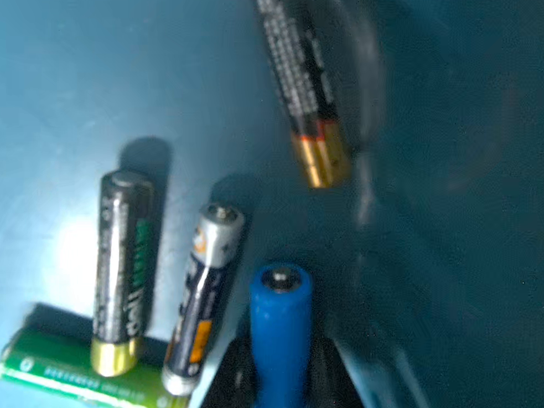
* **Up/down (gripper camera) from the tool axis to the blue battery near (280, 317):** up
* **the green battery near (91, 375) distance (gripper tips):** 4 cm
